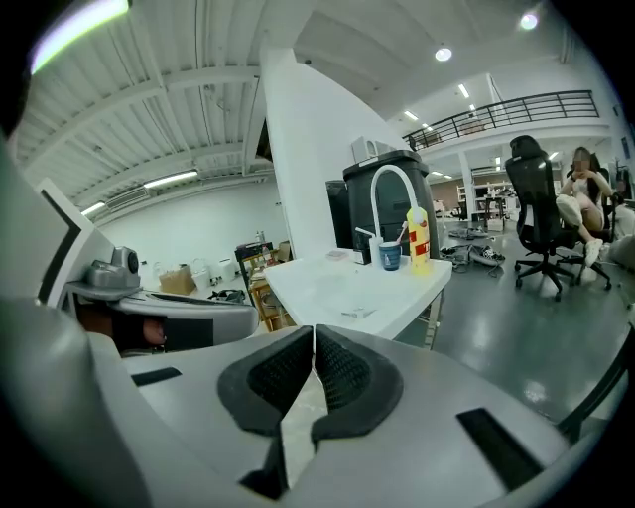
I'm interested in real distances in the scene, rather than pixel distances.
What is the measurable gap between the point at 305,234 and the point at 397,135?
3.701 m

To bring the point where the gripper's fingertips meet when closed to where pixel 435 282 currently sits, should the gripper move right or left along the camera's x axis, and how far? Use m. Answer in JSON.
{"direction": "right", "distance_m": 0.320}

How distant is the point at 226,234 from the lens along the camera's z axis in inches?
145.77

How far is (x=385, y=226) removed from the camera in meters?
0.897

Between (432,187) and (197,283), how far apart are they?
8.110 metres

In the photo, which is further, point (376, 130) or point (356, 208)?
point (376, 130)

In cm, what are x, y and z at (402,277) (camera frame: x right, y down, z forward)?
(26.8, 7.9, 42.4)

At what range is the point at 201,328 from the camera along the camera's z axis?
3.00 inches

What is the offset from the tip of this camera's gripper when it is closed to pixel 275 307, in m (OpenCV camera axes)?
(-0.273, 0.330, 0.875)

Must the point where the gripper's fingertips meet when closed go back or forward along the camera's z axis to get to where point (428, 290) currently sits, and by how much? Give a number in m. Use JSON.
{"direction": "forward", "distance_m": 0.202}

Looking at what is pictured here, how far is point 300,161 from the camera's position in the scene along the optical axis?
84.3 cm

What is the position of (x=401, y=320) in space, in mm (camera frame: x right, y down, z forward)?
(171, 138, 260)

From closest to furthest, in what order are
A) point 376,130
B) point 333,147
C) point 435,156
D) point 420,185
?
point 420,185, point 333,147, point 376,130, point 435,156

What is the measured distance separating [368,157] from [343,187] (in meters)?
1.155

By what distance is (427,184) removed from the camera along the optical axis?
0.768m

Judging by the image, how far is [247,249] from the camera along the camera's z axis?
1.813 meters

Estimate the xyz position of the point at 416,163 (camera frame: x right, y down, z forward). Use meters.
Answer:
(0.595, -0.526, 0.714)

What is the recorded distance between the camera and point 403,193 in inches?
30.52

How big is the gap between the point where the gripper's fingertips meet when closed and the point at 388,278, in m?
0.413

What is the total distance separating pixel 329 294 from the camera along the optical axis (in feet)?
1.379

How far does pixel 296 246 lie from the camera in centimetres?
106.0

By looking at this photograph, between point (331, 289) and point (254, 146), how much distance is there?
3066 mm

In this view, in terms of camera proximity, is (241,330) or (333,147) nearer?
(241,330)

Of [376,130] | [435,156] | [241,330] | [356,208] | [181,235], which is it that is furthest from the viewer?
[435,156]

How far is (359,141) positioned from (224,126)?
2.237 meters

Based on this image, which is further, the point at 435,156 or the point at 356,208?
the point at 435,156

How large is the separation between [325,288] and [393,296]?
0.207 meters
